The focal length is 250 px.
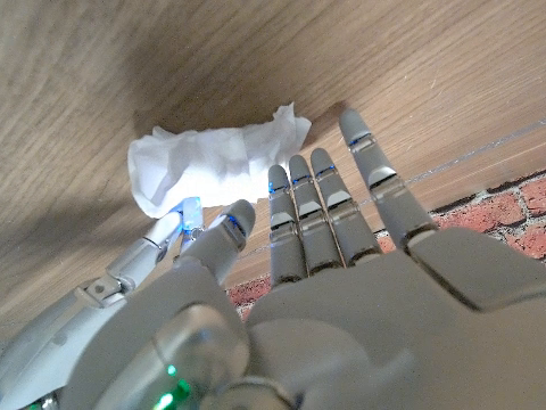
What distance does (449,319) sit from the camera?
0.163ft

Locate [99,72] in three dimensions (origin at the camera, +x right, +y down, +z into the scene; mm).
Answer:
(-72, -51, 112)

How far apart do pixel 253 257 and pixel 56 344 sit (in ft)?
1.25

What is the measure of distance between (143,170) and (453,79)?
0.670 ft

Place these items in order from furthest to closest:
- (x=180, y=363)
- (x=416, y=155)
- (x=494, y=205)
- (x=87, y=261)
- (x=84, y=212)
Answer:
1. (x=494, y=205)
2. (x=87, y=261)
3. (x=416, y=155)
4. (x=84, y=212)
5. (x=180, y=363)

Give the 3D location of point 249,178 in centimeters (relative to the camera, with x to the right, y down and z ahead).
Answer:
(-1.5, -1.6, 16.9)

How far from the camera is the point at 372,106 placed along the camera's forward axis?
0.17m

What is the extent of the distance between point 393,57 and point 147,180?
0.15 m

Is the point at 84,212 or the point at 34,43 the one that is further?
the point at 84,212

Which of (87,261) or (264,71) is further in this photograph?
(87,261)

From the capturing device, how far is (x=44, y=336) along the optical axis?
0.14m

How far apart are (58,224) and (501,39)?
0.33 meters

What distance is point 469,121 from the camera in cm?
22.0

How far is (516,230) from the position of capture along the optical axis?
1.478 feet

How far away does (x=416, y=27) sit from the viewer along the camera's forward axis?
12.4 cm

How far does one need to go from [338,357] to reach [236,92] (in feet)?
0.41

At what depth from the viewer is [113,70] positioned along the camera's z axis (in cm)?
11.3

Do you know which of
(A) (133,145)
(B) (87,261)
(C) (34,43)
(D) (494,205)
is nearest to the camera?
(C) (34,43)

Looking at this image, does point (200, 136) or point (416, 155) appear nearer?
point (200, 136)

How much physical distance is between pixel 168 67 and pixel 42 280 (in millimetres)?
343

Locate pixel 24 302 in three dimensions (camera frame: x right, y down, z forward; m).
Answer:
(-0.360, 0.131, 0.393)

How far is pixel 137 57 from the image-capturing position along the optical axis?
11.0 centimetres

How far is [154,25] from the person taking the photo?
10.1 centimetres
